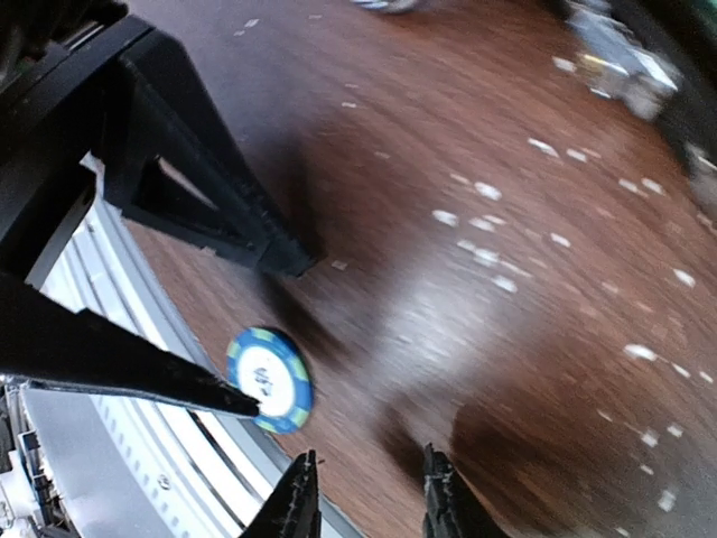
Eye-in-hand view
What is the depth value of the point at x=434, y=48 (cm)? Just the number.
9.6
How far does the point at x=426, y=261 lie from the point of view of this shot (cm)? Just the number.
10.2
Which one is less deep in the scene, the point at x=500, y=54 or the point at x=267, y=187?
point at x=500, y=54
